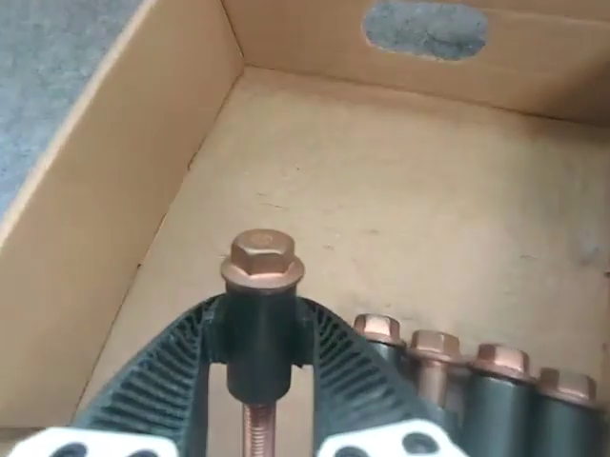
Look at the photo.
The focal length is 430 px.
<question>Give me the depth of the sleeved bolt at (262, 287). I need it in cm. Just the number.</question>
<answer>10.6</answer>
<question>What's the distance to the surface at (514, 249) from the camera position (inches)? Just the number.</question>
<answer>7.4</answer>
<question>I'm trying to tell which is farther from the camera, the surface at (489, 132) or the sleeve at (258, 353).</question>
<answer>surface at (489, 132)</answer>
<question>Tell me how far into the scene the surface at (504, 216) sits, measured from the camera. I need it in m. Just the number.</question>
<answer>0.195</answer>
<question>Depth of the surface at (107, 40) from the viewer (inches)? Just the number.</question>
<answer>11.6</answer>
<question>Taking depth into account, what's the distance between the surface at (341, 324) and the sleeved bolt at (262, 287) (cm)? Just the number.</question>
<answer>2.3</answer>
